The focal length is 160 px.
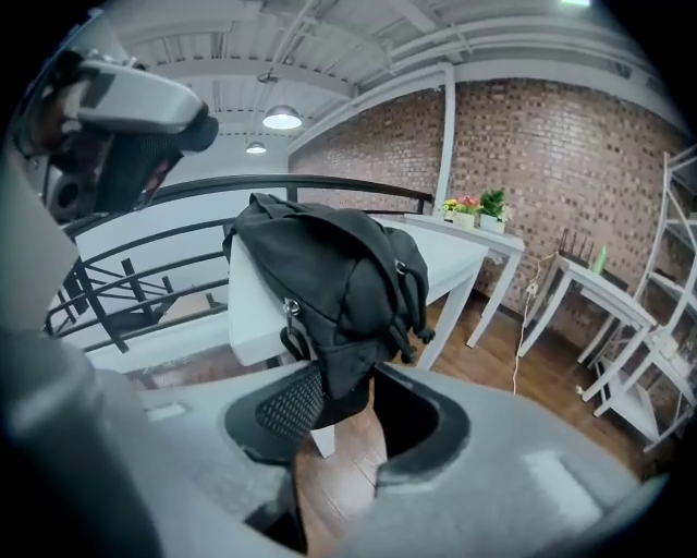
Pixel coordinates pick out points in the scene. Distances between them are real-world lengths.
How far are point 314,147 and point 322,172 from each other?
2.787ft

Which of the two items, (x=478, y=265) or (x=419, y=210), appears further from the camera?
(x=419, y=210)

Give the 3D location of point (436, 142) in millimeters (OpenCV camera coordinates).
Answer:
(970, -1567, 1406)

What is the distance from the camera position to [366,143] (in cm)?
216.4

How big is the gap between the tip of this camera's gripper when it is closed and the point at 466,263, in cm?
32.1

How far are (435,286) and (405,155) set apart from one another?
90.60 inches

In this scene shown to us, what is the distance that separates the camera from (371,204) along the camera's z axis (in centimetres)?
248.5

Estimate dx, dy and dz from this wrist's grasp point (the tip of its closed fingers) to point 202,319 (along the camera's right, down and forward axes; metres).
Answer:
(-0.930, 0.196, 0.705)

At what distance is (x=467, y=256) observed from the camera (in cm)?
29.8

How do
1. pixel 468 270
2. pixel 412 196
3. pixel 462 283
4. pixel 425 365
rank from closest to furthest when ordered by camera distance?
pixel 468 270
pixel 462 283
pixel 425 365
pixel 412 196

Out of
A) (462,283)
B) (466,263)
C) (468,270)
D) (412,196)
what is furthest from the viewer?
(412,196)

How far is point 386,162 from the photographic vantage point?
79.97 inches

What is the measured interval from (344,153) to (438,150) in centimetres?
184.6

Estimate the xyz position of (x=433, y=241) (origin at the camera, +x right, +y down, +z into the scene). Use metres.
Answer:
(0.216, -0.101, 0.391)

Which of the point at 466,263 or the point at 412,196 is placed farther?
the point at 412,196

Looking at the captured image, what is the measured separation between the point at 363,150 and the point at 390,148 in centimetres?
57.9

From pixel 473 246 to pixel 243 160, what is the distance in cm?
608.6

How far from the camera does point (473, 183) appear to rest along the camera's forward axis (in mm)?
1278

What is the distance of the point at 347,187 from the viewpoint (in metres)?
1.08

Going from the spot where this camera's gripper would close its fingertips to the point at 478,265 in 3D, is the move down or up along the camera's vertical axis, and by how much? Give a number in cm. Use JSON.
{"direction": "up", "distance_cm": 9.4}

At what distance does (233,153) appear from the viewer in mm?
3492

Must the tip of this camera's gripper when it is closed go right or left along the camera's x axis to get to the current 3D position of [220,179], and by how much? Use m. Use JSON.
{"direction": "left", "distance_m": 0.637}

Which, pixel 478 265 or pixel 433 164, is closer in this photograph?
pixel 478 265

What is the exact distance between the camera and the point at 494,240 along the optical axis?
70.5 cm

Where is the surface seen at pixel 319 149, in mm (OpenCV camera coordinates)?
(-716, -3028, 3182)

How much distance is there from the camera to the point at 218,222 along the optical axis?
70.2cm

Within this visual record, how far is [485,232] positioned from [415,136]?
1.66 metres
